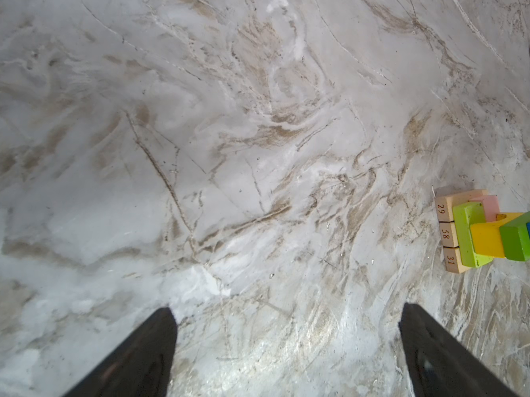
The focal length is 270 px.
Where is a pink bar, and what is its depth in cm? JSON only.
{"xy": [489, 201], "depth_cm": 29.6}
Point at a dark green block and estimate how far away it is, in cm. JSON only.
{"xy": [515, 239], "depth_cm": 24.1}
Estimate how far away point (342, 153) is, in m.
0.259
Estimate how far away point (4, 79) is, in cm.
16.3
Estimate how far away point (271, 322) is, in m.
0.213
